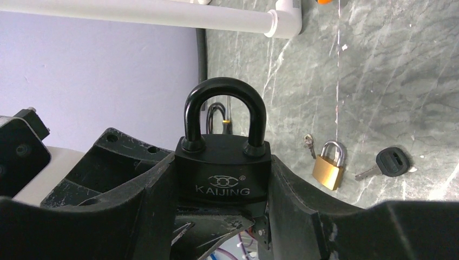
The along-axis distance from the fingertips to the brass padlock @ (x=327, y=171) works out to 0.063 m.
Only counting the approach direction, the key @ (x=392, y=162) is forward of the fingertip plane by 0.036 m.
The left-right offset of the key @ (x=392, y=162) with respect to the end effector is 0.155 m to the right.
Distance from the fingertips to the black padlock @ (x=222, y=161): 0.028 m.
